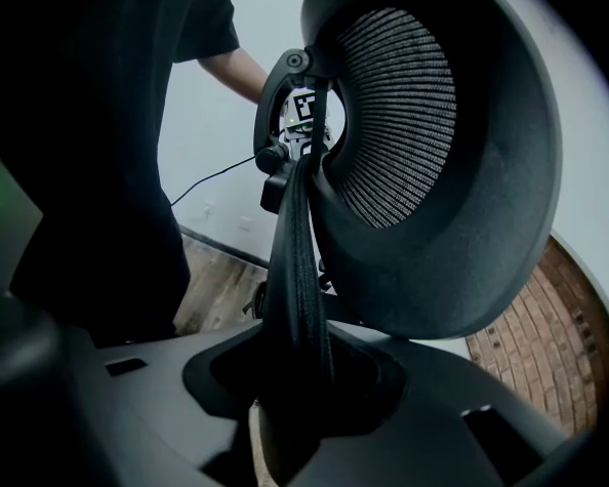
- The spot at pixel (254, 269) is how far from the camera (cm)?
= 127.5
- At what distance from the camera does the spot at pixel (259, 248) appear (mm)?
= 1199
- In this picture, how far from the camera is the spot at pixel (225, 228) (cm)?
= 112.5
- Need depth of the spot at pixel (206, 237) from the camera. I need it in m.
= 1.176
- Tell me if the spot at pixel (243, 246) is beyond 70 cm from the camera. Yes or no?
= yes
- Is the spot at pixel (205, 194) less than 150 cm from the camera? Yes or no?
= yes
